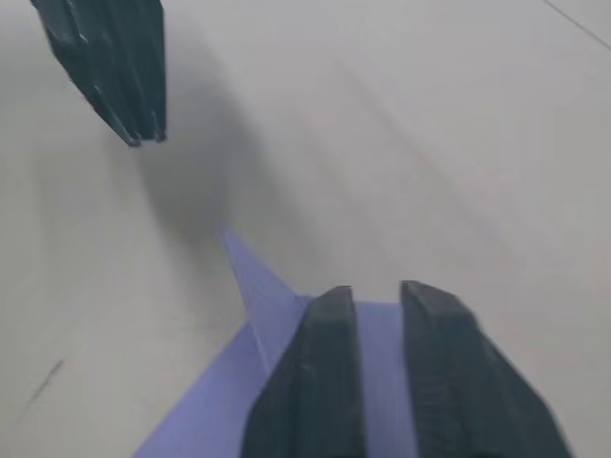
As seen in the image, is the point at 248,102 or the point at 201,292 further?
the point at 248,102

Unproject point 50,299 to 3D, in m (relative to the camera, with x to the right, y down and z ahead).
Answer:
(-0.086, 0.024, 0.174)

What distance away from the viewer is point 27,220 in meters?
0.20

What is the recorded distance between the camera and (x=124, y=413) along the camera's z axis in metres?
0.15

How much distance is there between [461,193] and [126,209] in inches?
5.36

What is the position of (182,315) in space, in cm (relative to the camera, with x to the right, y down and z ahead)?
(-4.1, 2.9, 17.0)

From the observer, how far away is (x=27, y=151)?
22.1cm

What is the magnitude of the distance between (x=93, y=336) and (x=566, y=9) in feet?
1.14

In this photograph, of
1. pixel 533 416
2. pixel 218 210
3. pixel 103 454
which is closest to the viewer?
pixel 533 416

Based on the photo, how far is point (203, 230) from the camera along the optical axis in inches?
7.63

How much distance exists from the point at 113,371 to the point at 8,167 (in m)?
0.11

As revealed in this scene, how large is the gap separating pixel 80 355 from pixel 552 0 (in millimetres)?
358

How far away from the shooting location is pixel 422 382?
2.83 inches

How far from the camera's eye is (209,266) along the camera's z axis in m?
0.18

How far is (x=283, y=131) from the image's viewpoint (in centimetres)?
23.3

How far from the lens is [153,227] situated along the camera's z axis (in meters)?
0.20

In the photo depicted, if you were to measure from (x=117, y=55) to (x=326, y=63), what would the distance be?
0.15 meters

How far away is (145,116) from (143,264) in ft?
0.19

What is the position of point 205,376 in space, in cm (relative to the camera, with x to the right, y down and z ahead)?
(-3.1, 4.5, 15.6)

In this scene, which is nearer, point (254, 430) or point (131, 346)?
point (254, 430)

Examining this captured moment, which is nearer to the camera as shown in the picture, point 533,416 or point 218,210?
point 533,416

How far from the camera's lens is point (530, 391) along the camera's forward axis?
0.07 metres

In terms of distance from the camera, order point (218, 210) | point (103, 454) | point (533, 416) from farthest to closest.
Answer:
1. point (218, 210)
2. point (103, 454)
3. point (533, 416)
